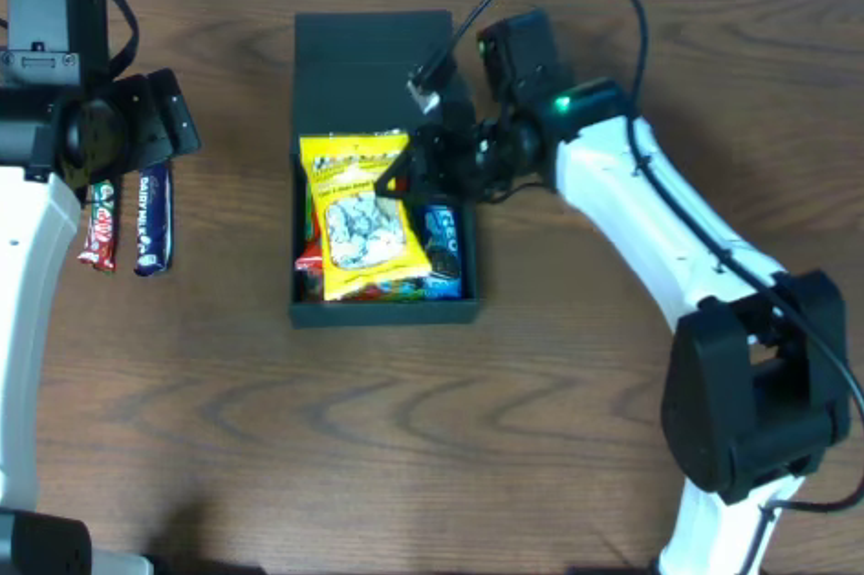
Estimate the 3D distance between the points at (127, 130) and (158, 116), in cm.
3.6
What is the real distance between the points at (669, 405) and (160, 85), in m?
0.451
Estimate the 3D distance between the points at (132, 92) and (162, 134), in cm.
3.8
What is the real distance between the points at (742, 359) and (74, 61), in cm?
43.2
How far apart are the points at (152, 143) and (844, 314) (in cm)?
49.0
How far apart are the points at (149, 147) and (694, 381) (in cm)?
43.0
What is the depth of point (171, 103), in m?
0.664
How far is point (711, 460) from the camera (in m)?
0.495
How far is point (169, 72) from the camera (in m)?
0.666
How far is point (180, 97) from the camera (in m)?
0.664
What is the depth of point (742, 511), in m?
0.541
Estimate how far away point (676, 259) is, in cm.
50.9
